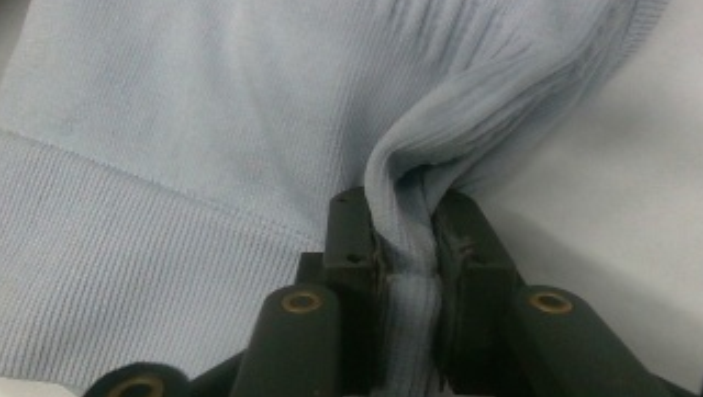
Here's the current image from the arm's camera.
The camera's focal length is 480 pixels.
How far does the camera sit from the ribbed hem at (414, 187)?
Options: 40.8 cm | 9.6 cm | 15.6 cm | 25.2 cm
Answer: 9.6 cm
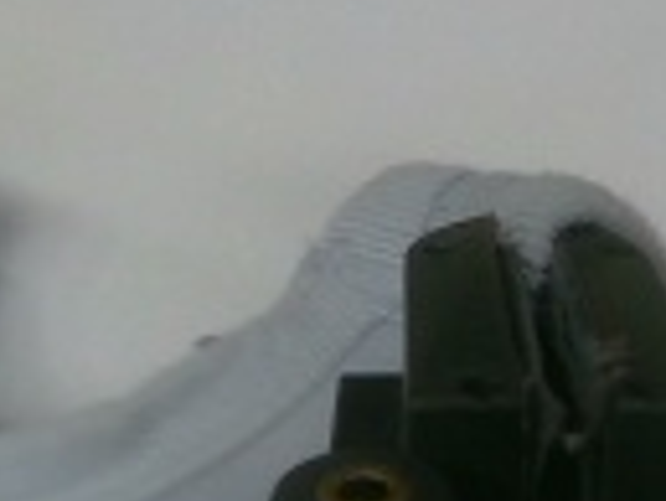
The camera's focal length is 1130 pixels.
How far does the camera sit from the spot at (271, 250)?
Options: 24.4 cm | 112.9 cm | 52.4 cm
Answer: 24.4 cm
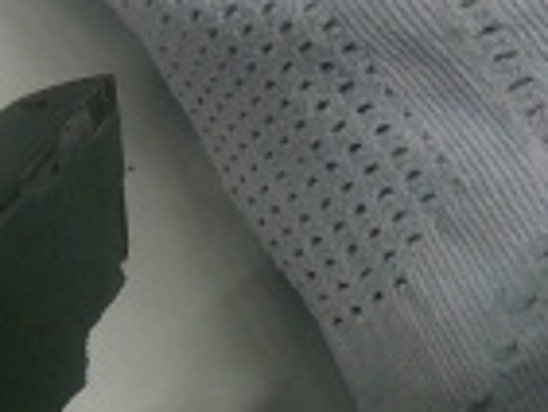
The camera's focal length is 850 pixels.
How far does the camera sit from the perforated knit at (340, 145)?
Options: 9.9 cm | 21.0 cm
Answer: 9.9 cm
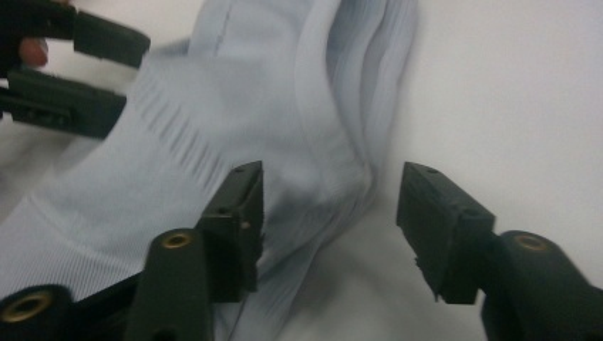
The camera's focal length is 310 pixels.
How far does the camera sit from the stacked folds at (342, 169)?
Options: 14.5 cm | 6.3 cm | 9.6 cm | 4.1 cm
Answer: 14.5 cm
